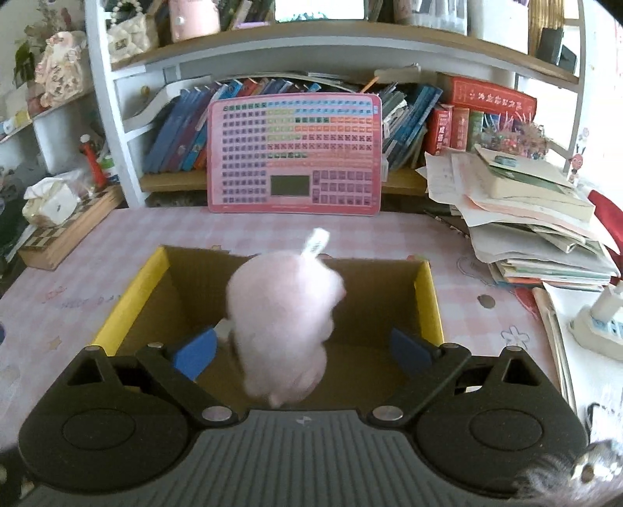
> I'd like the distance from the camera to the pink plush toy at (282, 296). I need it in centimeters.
About 18.1 cm.
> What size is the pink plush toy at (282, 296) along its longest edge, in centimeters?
About 10.4 cm.
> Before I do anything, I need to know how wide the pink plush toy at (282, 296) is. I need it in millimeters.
About 69 mm.
